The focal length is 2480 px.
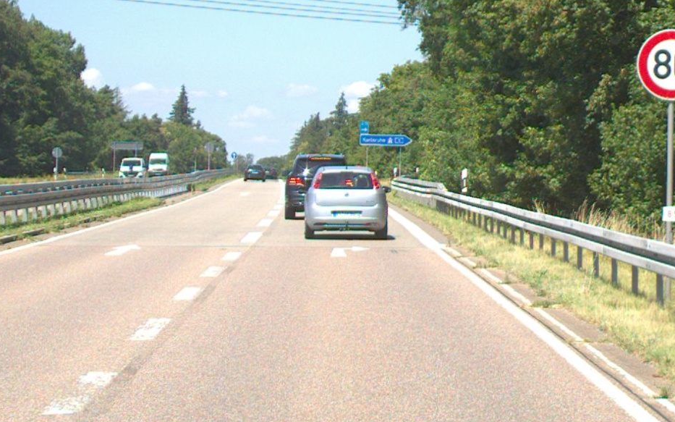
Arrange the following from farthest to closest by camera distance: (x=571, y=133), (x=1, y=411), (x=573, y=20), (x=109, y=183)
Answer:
(x=109, y=183) > (x=571, y=133) > (x=573, y=20) > (x=1, y=411)

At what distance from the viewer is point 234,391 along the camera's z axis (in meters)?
16.6

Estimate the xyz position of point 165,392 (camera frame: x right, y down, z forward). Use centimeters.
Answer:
(-115, 120, 1655)

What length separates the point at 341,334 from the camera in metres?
22.0

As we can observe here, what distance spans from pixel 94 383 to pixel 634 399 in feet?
12.3

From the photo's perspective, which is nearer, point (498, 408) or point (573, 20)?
point (498, 408)

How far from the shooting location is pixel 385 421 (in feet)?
48.7

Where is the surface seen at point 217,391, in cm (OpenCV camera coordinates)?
(-80, 120, 1664)

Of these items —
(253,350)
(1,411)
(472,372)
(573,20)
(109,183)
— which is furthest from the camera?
(109,183)

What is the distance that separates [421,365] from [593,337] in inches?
136

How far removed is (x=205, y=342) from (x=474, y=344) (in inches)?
90.0

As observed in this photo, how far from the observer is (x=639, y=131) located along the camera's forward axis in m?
45.1

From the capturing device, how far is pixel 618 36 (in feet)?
166

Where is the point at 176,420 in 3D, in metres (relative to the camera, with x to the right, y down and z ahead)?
(-0.97, 1.25, 14.89)

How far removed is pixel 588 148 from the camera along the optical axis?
50576 mm

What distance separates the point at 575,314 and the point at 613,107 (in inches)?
996

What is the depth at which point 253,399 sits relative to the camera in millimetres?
16026

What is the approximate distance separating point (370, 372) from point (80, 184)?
1806 inches

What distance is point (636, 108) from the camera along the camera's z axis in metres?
50.4

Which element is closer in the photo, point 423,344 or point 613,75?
point 423,344

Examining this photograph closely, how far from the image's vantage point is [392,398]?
634 inches

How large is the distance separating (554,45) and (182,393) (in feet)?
127

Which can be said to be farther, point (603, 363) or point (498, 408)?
point (603, 363)
